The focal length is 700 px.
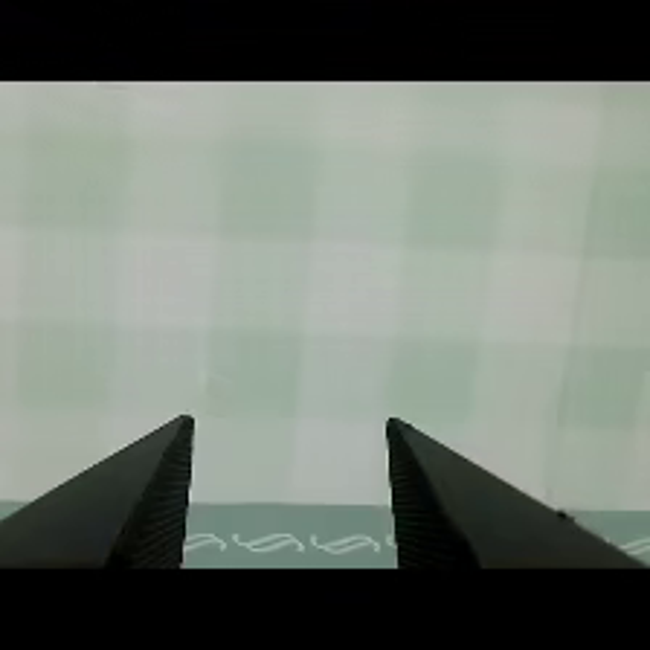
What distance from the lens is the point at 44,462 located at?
0.960 ft

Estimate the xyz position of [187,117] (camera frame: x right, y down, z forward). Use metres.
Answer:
(-0.046, -0.087, 0.277)

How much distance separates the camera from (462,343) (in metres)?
0.302

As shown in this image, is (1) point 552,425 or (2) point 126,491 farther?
(1) point 552,425

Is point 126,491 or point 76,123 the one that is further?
point 76,123

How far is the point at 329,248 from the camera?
290mm

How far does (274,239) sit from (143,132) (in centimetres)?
6.7

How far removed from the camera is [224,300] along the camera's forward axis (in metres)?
0.289

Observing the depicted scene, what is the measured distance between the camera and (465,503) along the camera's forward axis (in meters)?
0.085

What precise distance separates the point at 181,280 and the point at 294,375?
0.062m

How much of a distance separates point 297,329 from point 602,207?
5.53 inches

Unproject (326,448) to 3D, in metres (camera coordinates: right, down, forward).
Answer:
(0.010, 0.049, 0.304)

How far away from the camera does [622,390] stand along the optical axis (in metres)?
0.313

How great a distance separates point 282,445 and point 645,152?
199mm

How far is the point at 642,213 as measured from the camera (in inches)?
11.81

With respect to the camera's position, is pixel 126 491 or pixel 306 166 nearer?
pixel 126 491

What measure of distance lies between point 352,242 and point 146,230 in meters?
0.084

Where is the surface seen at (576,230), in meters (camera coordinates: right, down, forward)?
(0.117, -0.045, 0.299)

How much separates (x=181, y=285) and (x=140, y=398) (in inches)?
2.00

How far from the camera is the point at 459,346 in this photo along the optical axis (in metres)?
0.302

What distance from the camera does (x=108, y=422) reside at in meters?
0.293
